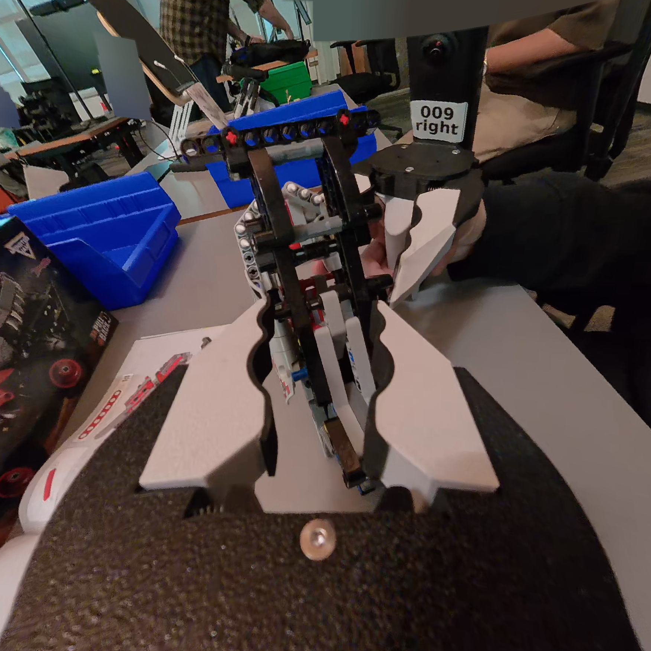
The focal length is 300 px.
(1) Nearer to camera: point (307,124), or point (525,475)? Answer in a sentence.
Solution: Of the two, point (307,124) and point (525,475), the one nearest the camera is point (525,475).
(2) Nearer to camera: point (302,255), or point (498,392)? Answer in a sentence.
Solution: Of the two, point (302,255) and point (498,392), the one nearest the camera is point (302,255).
(3) Nearer to camera: point (191,386), or point (81,451)? Answer in a sentence.
Solution: Of the two, point (191,386) and point (81,451), the one nearest the camera is point (191,386).
(4) What's the camera's distance to point (377,198)? Answer in a sentence.
Solution: The z-distance from the camera to point (377,198) is 0.243 m.
(5) How far is point (377,198) located from point (307,124)? Answer in a sentence.
Solution: The vector from point (377,198) to point (307,124) has a length of 0.121 m.
(6) Point (191,386) from point (525,475), distance? Answer in a sentence.
Solution: Measured in 3D, the distance from point (191,386) to point (525,475) is 0.085 m.
